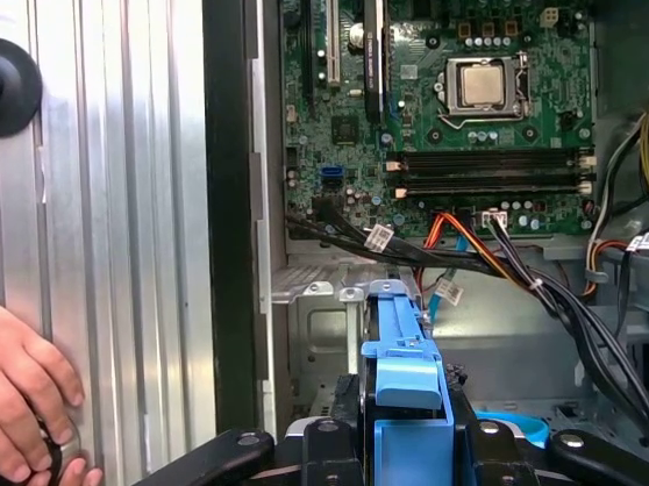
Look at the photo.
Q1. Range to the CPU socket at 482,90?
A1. The estimated depth of the CPU socket at 482,90 from the camera is 14.1 inches.

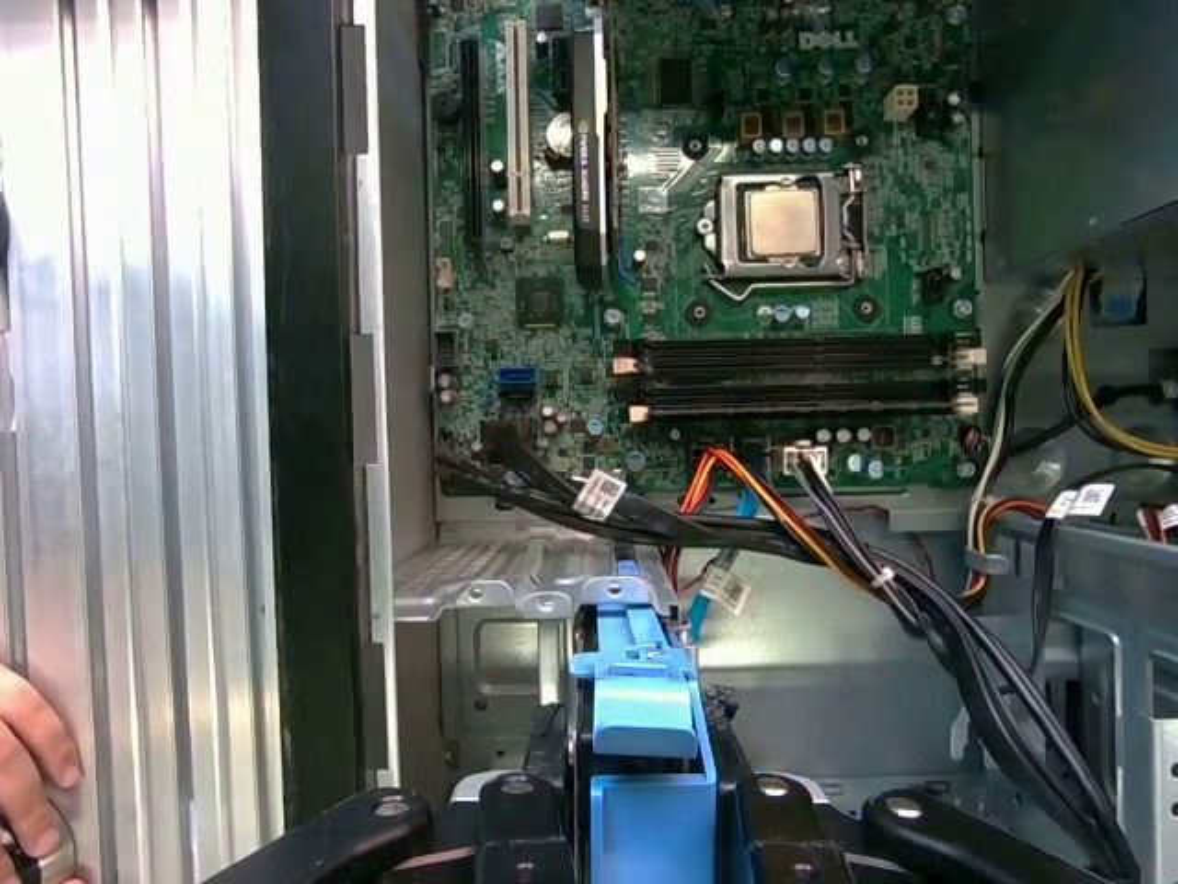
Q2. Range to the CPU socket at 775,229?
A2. The estimated depth of the CPU socket at 775,229 from the camera is 12.6 inches.

